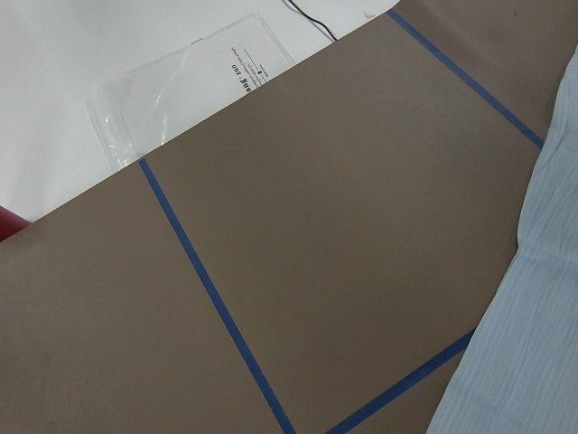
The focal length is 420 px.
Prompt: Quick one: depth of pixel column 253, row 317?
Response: About 17.7 inches.

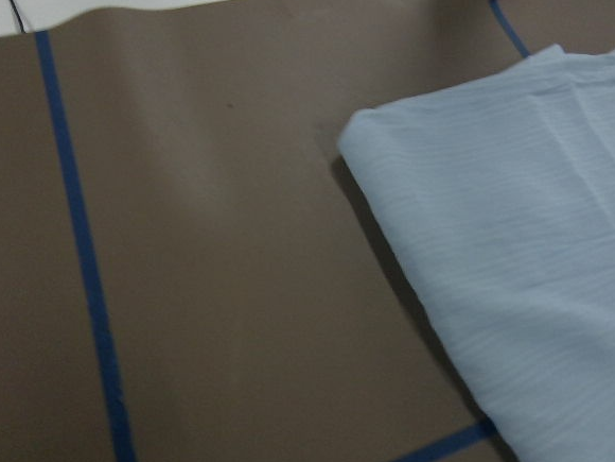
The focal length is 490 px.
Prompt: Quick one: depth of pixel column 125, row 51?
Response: About 15.9 inches.

